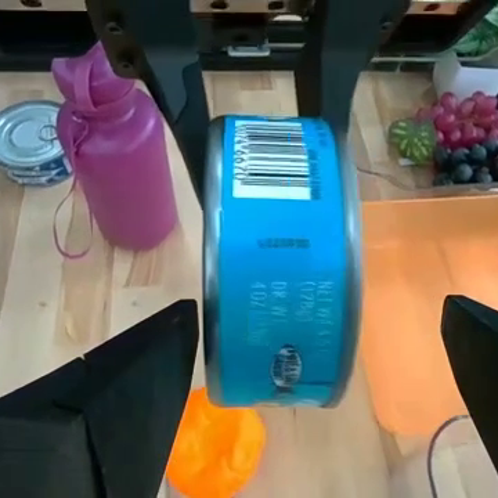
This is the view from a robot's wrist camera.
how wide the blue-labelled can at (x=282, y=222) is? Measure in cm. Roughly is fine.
around 3 cm
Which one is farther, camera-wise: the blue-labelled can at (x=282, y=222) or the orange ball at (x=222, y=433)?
the orange ball
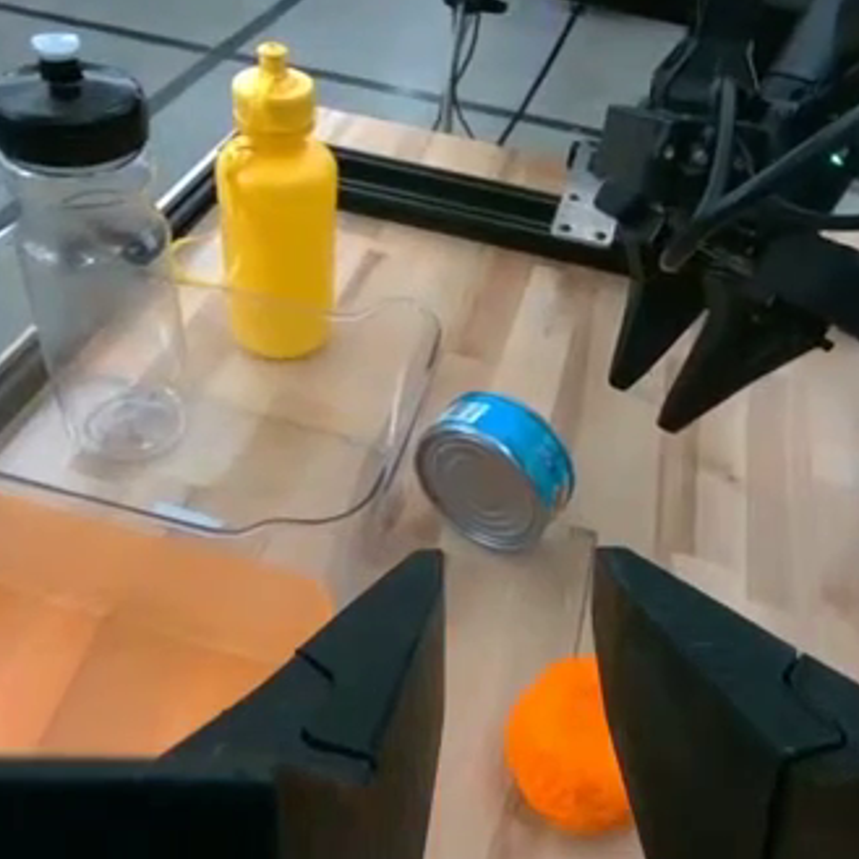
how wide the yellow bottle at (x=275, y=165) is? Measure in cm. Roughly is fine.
around 7 cm
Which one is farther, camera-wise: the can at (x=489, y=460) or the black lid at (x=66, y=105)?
the can
